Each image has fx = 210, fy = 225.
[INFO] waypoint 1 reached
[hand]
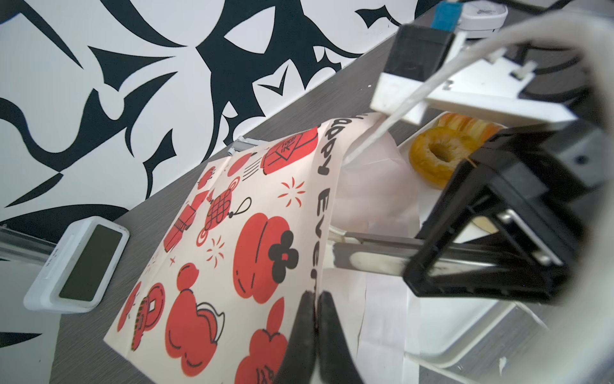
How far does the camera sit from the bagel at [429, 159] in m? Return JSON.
{"value_m": 0.301}
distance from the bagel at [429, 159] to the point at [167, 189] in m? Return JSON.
{"value_m": 0.519}
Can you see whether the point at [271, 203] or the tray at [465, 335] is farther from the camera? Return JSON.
{"value": "tray at [465, 335]"}
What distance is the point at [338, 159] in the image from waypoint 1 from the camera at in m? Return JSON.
{"value_m": 0.131}
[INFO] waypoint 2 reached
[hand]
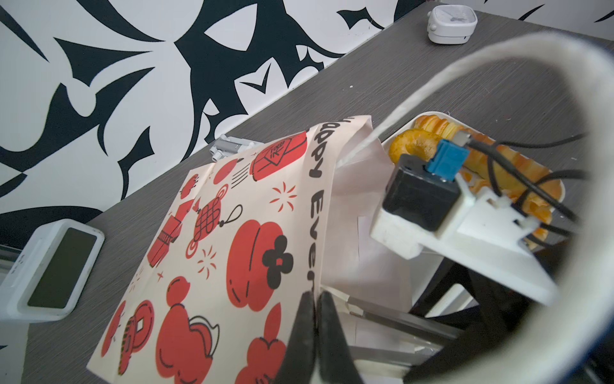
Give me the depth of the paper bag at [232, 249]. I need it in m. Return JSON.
{"value_m": 0.148}
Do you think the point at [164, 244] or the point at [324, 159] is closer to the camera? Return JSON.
{"value": "point at [324, 159]"}
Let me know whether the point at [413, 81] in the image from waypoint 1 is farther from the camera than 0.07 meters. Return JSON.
{"value": true}
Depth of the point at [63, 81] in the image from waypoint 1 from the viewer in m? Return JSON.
{"value_m": 0.335}
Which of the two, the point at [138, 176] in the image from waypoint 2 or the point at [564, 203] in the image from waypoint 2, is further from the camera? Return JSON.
{"value": "point at [138, 176] in the image from waypoint 2"}
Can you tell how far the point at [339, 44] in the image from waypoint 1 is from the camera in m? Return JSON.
{"value_m": 0.540}
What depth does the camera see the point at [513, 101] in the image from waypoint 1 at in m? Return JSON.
{"value_m": 0.098}
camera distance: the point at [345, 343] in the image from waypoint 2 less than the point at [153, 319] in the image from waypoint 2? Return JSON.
{"value": true}
